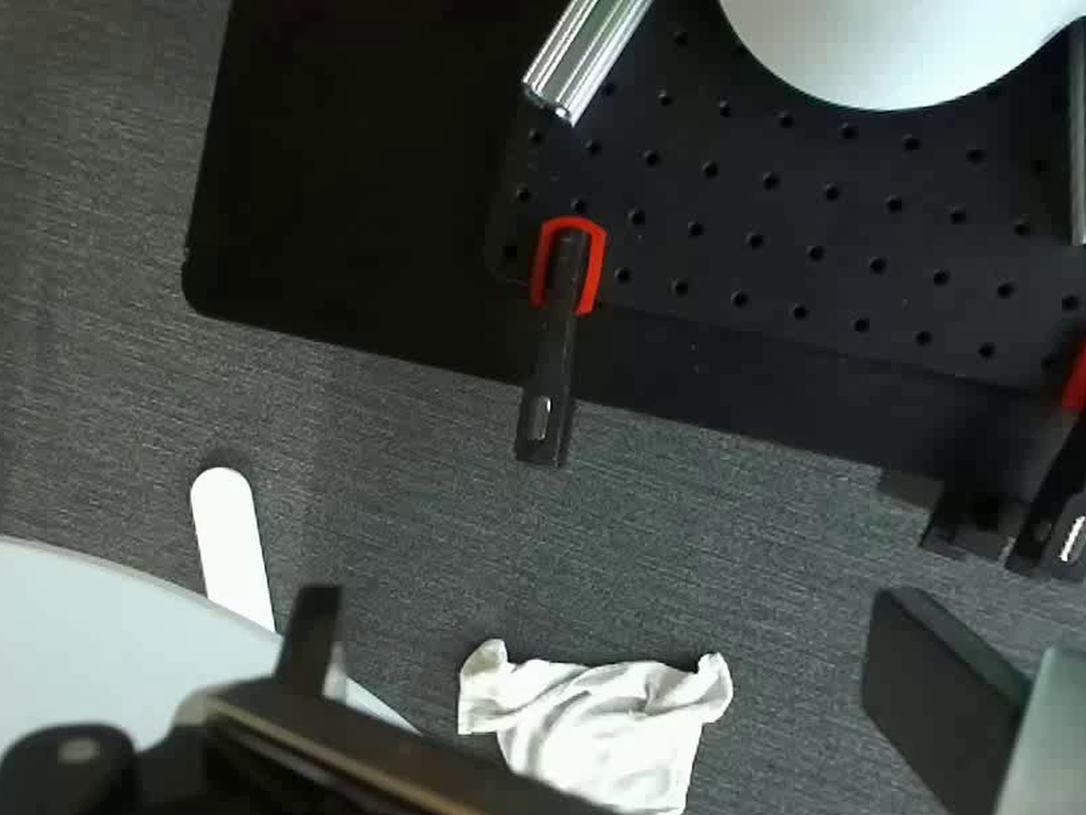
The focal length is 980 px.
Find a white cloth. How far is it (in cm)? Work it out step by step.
Location: (596, 726)
Endpoints: (468, 657), (698, 744)
Apparent size = sqrt((698 - 468)^2 + (744 - 657)^2) = 246 px
True size ≈ 30.9 cm
Distance = focal length * true size / apparent size = 980 * 30.9 / 246 = 123.1 cm
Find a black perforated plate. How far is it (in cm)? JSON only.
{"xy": [851, 231], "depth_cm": 42.1}
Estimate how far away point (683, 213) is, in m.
0.434
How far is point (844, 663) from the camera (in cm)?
120.7
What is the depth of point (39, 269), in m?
1.352
